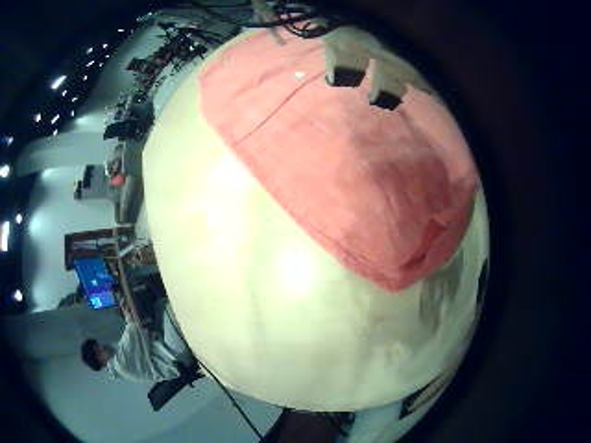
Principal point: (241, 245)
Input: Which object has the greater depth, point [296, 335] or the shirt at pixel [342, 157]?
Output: point [296, 335]
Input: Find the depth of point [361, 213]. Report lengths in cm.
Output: around 8.1 centimeters
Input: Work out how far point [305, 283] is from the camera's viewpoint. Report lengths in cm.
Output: around 11.5 centimeters
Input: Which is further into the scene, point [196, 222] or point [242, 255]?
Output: point [196, 222]
